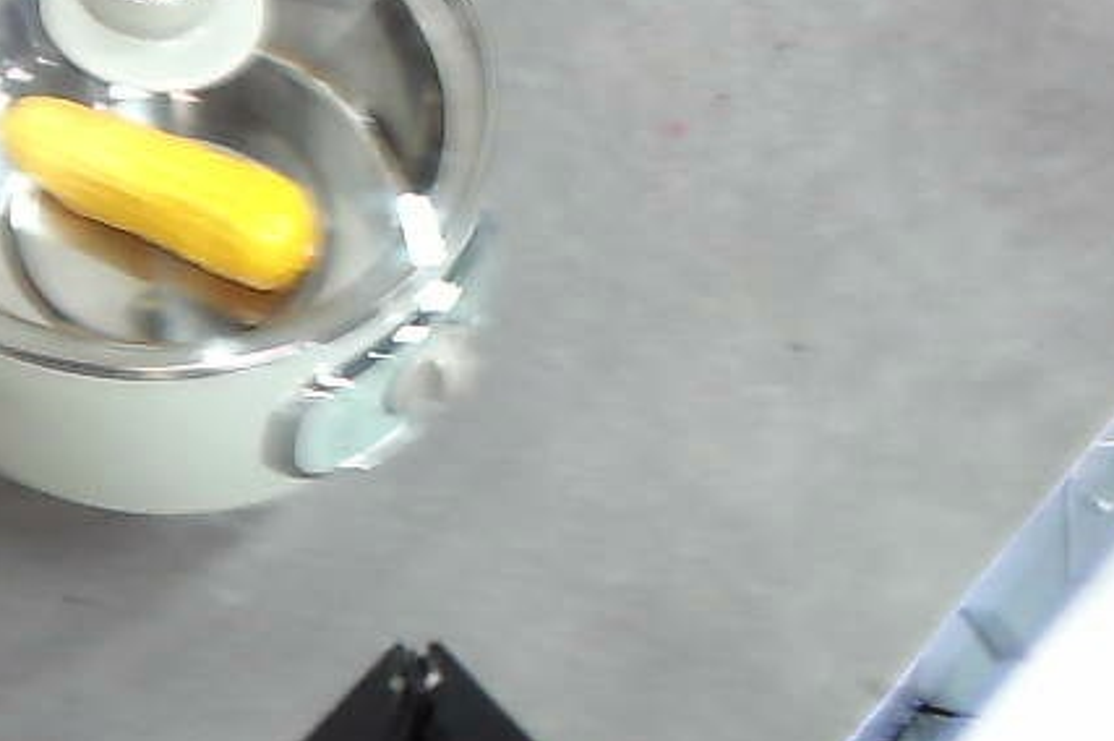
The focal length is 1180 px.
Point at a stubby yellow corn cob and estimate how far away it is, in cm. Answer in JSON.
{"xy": [202, 202], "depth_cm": 44.0}
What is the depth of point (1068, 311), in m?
0.588
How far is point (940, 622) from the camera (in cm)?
51.0
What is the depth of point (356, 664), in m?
0.477
